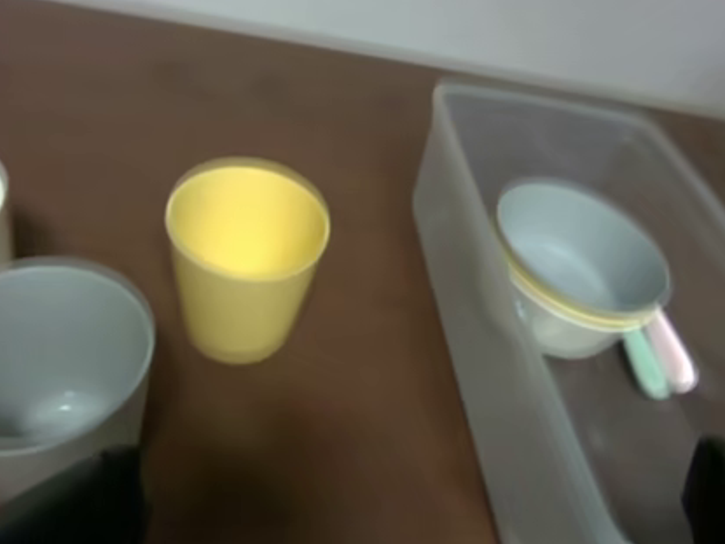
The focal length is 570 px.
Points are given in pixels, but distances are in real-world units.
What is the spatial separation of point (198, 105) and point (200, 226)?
7.88 inches

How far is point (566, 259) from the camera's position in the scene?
403 millimetres

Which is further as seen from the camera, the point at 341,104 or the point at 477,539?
the point at 341,104

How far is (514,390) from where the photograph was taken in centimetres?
25.0

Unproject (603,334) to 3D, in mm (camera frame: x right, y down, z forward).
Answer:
(145, 38, 330)

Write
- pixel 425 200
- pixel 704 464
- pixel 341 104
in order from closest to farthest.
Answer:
pixel 704 464 < pixel 425 200 < pixel 341 104

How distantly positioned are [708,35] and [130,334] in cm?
68.6

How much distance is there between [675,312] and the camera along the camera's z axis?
0.372 metres

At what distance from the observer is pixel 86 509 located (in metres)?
0.088

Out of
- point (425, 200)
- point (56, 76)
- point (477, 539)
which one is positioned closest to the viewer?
point (477, 539)

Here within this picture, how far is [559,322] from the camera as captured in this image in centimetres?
32.1

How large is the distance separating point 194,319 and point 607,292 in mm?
268

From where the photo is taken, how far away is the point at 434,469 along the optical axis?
0.980 ft

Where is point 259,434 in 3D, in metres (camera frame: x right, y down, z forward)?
(-0.051, 0.082, 0.292)

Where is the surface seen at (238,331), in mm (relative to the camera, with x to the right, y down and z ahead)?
(-62, 30, 291)

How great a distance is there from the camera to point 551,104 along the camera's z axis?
395 millimetres

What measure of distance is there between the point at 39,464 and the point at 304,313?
171mm

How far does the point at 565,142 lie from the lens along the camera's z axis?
16.46 inches

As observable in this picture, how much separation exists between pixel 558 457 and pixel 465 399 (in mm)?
111

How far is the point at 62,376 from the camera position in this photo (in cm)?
27.2

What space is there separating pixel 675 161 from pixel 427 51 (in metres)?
0.316

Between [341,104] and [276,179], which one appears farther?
[341,104]

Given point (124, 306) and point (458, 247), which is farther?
point (458, 247)
